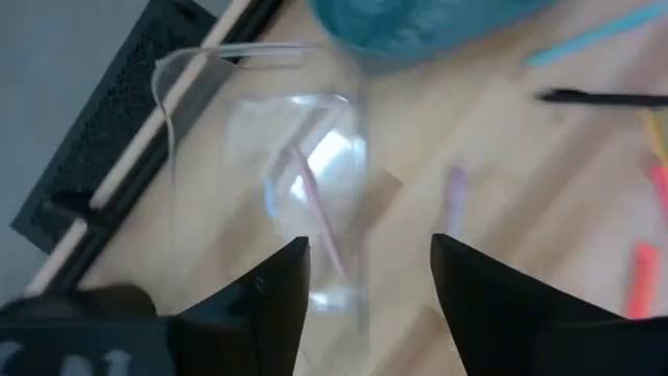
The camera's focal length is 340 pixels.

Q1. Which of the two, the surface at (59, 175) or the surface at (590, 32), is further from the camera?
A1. The surface at (59, 175), I'd say.

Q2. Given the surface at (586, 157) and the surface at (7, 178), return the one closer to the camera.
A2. The surface at (586, 157) is the nearer one.

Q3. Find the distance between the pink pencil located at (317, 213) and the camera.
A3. 0.361 meters or so.

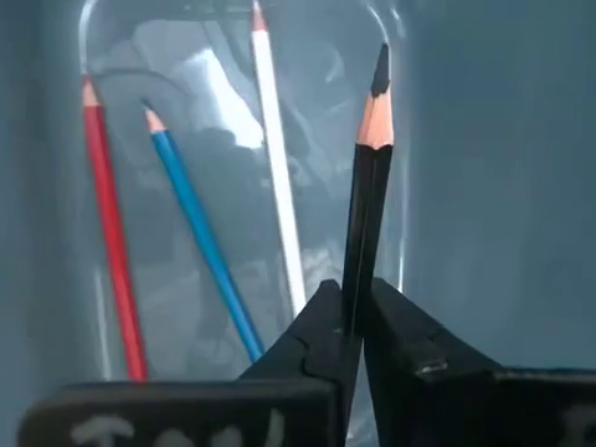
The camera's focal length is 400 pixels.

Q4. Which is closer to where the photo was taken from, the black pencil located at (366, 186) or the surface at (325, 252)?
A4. The nearer one is the black pencil located at (366, 186).

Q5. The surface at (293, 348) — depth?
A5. The camera is 0.068 meters from the surface at (293, 348).

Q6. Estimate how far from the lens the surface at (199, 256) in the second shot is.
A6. 0.183 meters.

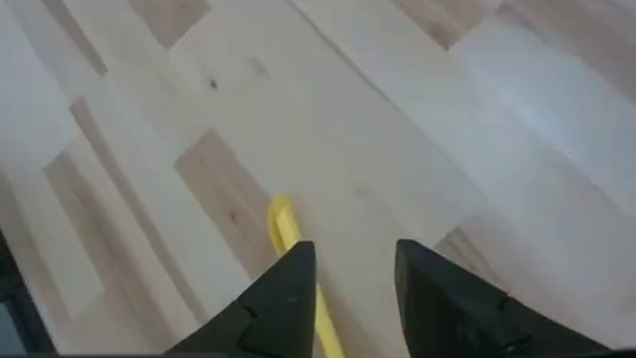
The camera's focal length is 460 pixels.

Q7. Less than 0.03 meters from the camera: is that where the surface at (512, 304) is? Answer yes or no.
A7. No

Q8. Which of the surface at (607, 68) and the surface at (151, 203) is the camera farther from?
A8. The surface at (151, 203), I'd say.

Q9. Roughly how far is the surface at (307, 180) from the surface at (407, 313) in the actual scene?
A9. That's roughly 0.188 meters.

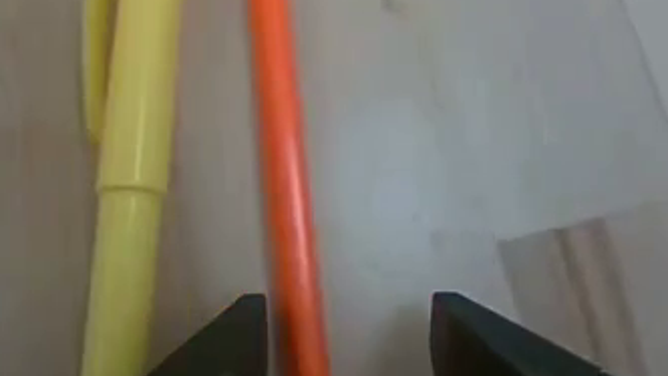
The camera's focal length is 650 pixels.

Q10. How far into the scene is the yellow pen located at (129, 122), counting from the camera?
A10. Its depth is about 0.106 meters.

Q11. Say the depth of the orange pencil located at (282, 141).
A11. Looks like 0.115 meters.

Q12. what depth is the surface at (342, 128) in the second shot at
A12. Somewhere near 0.186 meters.

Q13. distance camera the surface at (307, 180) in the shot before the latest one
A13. It's roughly 0.280 meters from the lens.

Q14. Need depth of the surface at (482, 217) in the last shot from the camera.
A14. Close to 0.122 meters.

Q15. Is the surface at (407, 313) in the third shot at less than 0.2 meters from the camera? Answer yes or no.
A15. Yes

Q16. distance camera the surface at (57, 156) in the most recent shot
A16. It's roughly 0.110 meters from the lens.

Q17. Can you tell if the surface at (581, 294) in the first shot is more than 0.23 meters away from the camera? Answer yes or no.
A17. Yes

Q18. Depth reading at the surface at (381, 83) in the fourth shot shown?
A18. It's 0.126 meters away.

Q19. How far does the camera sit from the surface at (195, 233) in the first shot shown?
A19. That's 0.378 meters.

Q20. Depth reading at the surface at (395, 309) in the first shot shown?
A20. It's 0.361 meters away.

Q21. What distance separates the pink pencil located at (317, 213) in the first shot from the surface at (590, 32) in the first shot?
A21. About 0.329 meters.

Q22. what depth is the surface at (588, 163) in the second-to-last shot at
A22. Maybe 0.236 meters.

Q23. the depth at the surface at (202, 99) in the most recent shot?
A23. Estimated at 0.118 meters.

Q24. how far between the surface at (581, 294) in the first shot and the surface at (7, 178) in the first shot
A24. 1.897 meters or so.

